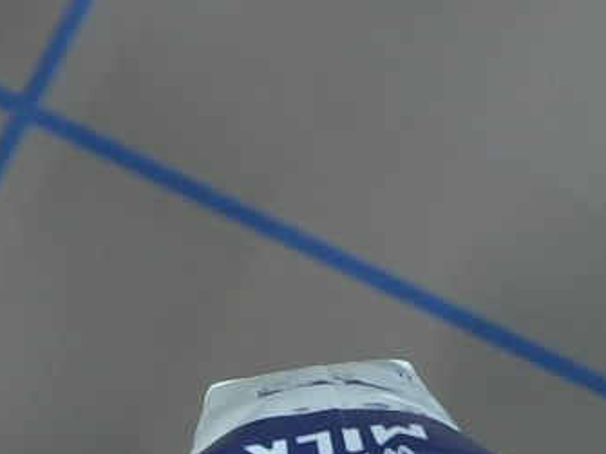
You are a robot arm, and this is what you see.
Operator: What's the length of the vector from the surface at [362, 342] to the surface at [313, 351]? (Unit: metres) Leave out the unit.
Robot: 0.024
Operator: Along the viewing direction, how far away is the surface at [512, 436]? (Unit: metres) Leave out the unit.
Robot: 0.404
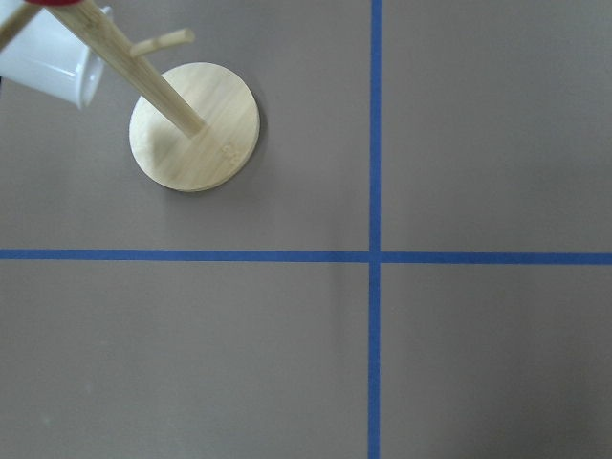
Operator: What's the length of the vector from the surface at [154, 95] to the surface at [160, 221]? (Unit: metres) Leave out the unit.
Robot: 0.128
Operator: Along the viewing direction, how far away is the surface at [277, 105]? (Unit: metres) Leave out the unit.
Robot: 0.419
